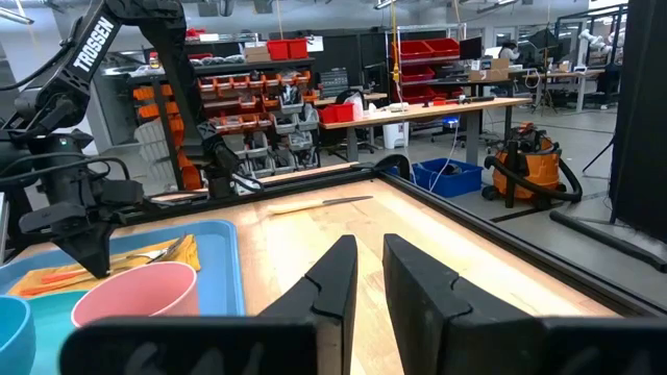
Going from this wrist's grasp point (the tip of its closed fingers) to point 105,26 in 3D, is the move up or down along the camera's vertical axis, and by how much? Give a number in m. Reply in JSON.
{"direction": "up", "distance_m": 0.271}

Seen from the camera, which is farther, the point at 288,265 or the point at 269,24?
the point at 269,24

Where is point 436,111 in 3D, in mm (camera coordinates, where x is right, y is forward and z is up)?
(712, 2364, 537)

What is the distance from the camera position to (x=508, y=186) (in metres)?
2.275

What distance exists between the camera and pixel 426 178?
2.636 metres

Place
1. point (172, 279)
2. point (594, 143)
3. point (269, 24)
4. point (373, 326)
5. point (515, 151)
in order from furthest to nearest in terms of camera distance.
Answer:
point (269, 24) → point (594, 143) → point (515, 151) → point (373, 326) → point (172, 279)

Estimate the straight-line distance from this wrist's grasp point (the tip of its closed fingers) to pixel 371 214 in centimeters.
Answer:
50.4

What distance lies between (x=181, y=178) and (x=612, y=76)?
4.880 meters

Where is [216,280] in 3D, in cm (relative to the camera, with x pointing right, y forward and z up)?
(-15.6, 44.4, -12.1)

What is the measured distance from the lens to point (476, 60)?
11.175 ft

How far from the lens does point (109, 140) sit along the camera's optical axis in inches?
167.99

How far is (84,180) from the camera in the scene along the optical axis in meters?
0.445

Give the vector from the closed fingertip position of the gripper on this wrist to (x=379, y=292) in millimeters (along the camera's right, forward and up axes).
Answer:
(44, 296, -106)

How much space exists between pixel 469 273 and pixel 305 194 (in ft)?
1.316

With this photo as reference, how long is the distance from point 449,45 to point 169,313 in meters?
3.855

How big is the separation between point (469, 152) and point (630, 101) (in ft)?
4.037

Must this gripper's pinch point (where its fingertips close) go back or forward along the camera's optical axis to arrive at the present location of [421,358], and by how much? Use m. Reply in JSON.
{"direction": "back", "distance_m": 0.037}

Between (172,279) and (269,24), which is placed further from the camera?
(269,24)

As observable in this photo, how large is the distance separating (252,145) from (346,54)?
1.844m

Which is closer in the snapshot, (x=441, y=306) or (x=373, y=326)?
(x=441, y=306)

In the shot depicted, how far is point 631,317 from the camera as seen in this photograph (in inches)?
12.35

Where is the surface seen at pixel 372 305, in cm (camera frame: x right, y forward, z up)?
(4.4, 38.6, -13.4)

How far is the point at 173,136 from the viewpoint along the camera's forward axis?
2125 millimetres

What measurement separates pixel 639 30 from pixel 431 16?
3.258 meters

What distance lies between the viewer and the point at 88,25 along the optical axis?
0.501m

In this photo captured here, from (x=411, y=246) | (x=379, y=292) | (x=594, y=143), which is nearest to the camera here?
(x=411, y=246)

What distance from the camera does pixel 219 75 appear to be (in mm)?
1961
